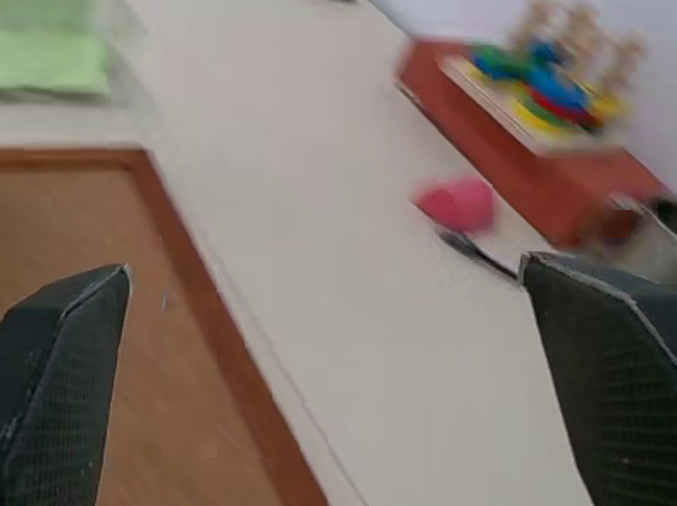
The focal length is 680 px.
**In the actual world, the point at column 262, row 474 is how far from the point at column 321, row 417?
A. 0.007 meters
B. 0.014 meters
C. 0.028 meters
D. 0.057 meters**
D. 0.057 meters

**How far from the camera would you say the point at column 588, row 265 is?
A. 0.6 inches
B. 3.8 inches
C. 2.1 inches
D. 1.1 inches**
B. 3.8 inches

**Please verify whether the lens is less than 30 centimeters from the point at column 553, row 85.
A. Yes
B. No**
B. No

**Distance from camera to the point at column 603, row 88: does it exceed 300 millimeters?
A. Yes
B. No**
A. Yes

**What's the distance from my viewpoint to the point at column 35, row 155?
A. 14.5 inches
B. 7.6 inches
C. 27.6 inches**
A. 14.5 inches

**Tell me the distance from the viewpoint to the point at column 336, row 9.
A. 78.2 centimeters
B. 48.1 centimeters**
A. 78.2 centimeters

